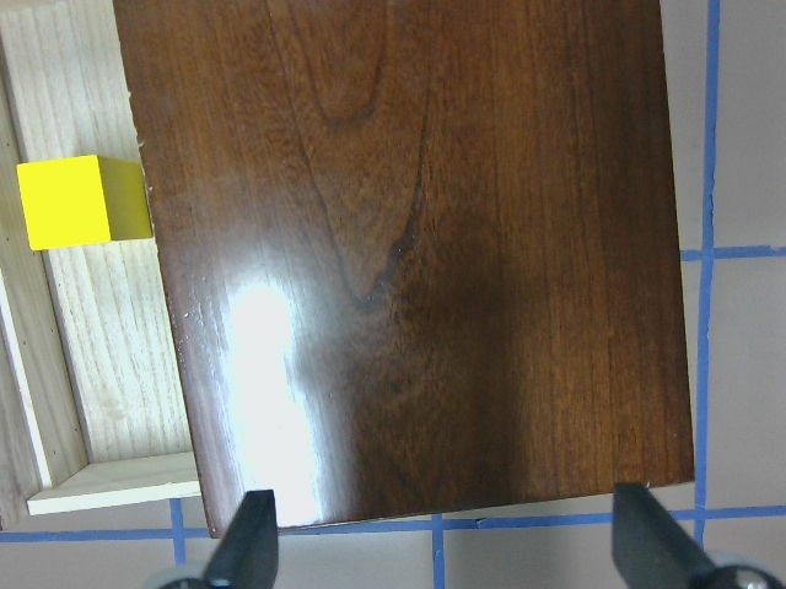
### Is the drawer at (93, 436) leftwards compared to the claw? Write 1 for yes and 0 for no.
1

